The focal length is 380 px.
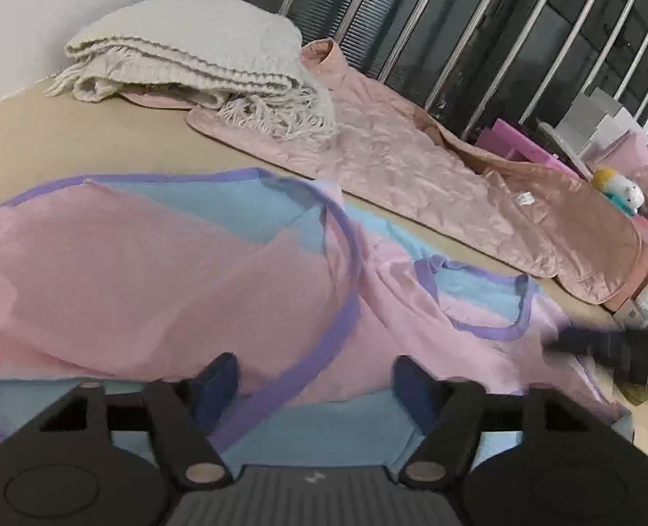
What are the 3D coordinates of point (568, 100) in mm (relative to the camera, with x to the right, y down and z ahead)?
(694, -465, 836)

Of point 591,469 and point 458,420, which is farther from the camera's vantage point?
point 458,420

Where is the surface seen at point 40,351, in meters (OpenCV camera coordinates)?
(-0.123, 0.038, 0.127)

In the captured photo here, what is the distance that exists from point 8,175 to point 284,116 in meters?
0.292

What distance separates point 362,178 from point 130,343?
308 millimetres

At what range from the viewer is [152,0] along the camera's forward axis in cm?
37.4

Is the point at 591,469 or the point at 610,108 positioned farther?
the point at 610,108

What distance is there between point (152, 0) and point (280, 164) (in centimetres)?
31.6

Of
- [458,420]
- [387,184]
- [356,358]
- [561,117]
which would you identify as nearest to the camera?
[458,420]

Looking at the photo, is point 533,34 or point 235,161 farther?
point 533,34

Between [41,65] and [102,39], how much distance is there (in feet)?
0.307

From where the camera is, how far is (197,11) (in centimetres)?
39.2

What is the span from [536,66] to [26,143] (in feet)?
3.524

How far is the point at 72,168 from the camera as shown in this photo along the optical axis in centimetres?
23.1

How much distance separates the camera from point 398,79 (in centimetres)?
84.2

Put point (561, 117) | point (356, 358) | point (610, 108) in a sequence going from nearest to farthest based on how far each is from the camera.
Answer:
point (356, 358)
point (610, 108)
point (561, 117)

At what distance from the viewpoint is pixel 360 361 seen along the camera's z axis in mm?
204

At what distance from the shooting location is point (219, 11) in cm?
41.6

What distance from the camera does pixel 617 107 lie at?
667mm

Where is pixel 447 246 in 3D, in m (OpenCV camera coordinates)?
(0.131, -0.018, 0.387)

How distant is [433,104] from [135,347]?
34.88 inches

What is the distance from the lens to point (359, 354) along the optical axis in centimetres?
20.8

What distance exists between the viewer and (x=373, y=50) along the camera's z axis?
0.798 metres
